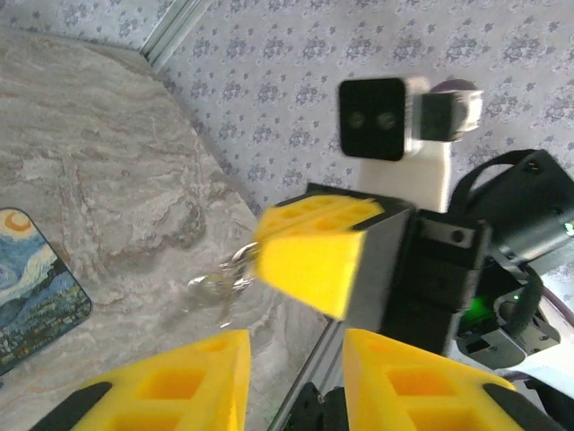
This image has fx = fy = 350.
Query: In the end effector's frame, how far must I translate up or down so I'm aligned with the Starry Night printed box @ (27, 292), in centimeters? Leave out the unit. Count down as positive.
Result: 11.9
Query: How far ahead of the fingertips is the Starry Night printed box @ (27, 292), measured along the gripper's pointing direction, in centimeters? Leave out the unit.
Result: 17.4
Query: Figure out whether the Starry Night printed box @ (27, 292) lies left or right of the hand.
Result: left
